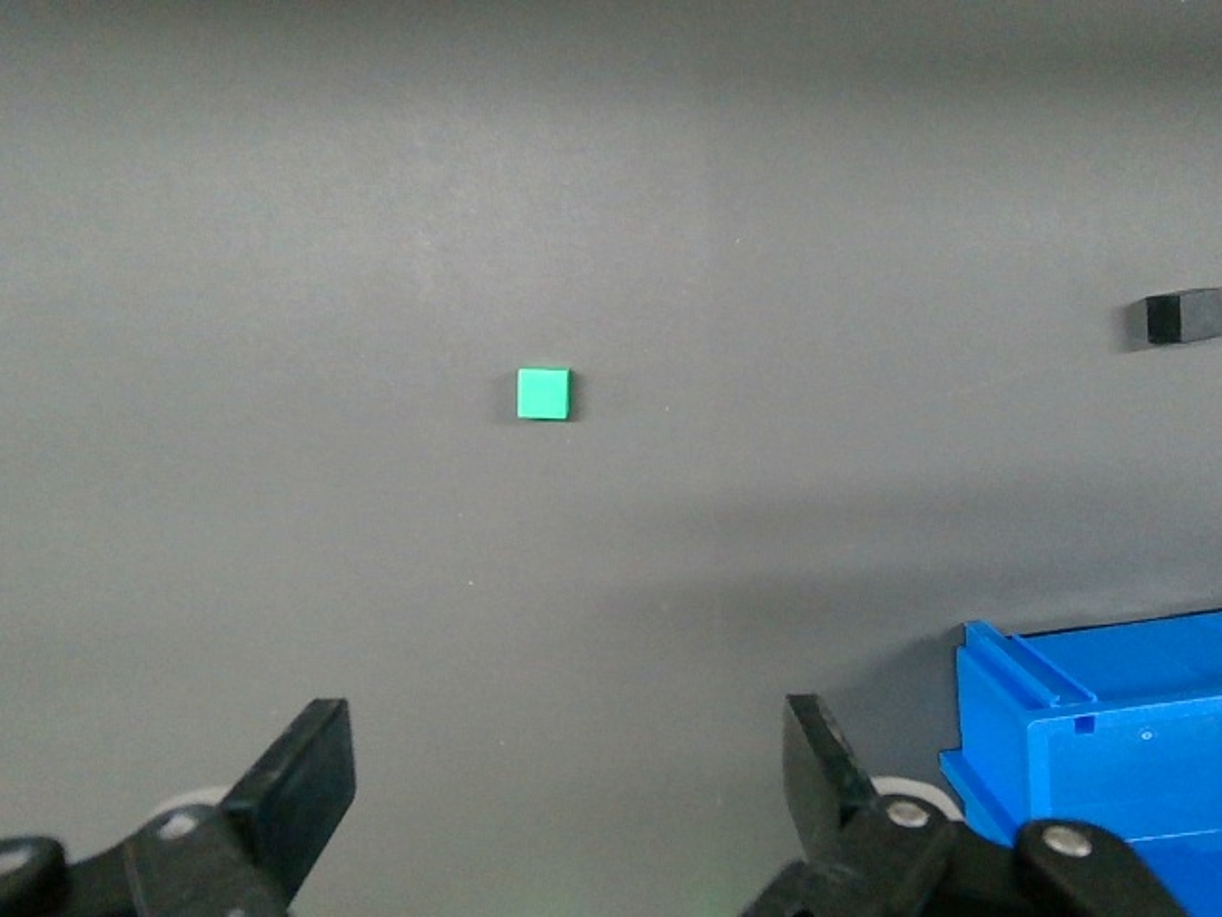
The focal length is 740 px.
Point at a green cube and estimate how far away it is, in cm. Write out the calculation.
Pixel: (547, 394)
Endpoints: (516, 394), (571, 394)
Apparent size = 571 - 516 = 55 px
Real size ~ 4.0 cm
Distance from the camera = focal length * real size / apparent size = 740 * 4.0 / 55 = 53.8 cm
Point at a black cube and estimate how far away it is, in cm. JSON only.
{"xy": [1182, 316], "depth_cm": 53.1}
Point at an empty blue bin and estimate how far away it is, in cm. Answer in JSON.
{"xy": [1106, 746], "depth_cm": 62.0}
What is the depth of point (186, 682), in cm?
62.2
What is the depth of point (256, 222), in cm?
55.0
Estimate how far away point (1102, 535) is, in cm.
59.3
